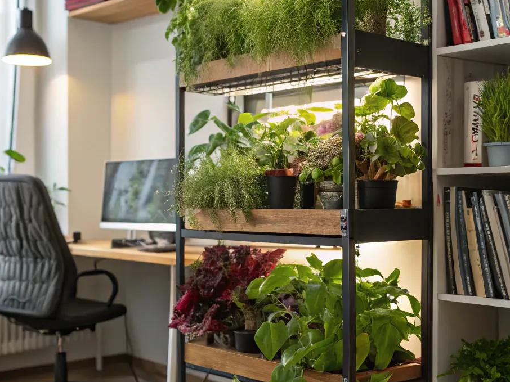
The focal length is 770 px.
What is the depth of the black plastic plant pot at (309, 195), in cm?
217.4
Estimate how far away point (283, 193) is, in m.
2.22
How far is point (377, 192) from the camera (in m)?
2.08
